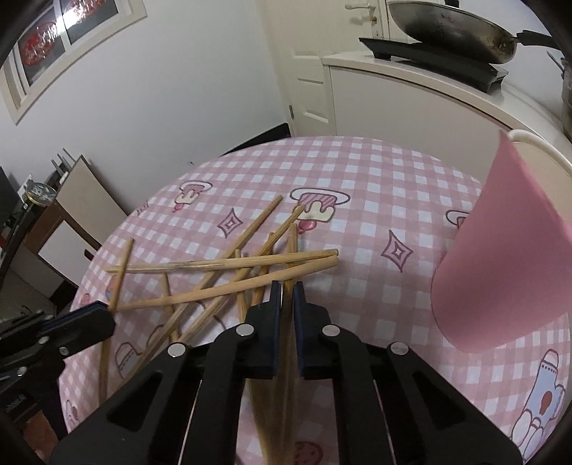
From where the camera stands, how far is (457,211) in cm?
15.2

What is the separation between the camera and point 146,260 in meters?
0.19

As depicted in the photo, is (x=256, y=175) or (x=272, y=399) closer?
(x=272, y=399)

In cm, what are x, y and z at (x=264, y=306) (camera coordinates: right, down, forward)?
(-1.0, 3.3, 9.7)

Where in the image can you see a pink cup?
(508,272)

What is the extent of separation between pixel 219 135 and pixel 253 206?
4.565 feet

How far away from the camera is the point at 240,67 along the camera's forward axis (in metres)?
1.10

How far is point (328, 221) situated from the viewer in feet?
0.57

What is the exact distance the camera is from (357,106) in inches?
14.90

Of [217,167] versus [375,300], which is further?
[217,167]

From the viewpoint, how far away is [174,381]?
1.96 inches

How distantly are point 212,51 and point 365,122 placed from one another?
118.8 centimetres

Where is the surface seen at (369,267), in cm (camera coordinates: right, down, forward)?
(5.8, 2.3, 14.4)

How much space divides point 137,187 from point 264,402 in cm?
155.6

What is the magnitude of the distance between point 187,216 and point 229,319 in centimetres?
12.7

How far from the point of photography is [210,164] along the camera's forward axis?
27.6 cm

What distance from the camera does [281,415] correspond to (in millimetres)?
94

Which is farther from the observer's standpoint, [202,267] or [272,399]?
[202,267]
